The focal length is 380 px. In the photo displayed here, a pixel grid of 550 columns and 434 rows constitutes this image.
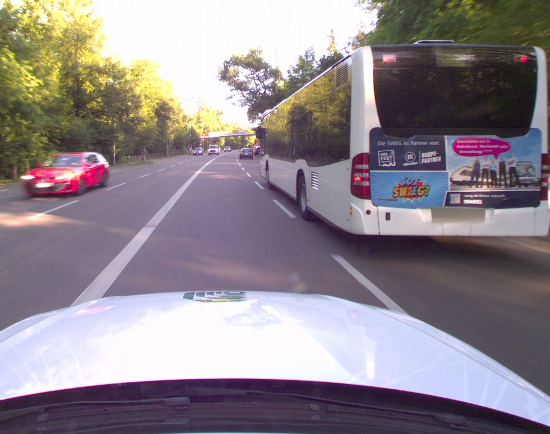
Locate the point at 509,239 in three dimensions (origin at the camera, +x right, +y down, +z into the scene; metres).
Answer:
(2.54, 0.19, 4.87)

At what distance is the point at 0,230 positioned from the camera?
275 inches

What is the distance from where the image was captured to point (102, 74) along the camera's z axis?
3152cm

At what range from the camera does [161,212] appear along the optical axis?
896cm

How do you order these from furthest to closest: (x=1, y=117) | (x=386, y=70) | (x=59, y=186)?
(x=1, y=117) → (x=59, y=186) → (x=386, y=70)

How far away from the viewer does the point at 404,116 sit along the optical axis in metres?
4.50

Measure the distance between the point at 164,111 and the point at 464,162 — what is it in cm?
6201

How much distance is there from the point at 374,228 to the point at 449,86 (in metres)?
1.75

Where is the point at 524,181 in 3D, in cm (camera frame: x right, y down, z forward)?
(270, -44, 478)

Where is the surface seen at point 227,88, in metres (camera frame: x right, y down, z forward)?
(-7.76, -20.69, 60.10)

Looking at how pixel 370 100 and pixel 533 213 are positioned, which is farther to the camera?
pixel 533 213

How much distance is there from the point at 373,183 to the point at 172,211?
582 cm

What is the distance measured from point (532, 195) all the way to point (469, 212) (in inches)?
28.6

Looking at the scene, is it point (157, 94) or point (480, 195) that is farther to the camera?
point (157, 94)

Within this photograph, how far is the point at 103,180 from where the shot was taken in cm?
1471

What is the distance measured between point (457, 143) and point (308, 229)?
3327 mm

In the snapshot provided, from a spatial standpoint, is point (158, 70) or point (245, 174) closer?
point (245, 174)

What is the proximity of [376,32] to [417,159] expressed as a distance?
1.48 meters

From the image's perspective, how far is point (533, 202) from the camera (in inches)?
190

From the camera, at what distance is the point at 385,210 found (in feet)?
15.2

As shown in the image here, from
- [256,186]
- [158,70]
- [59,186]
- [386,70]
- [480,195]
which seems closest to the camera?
[386,70]

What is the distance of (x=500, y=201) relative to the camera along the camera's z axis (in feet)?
15.7

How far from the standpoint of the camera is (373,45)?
438 centimetres
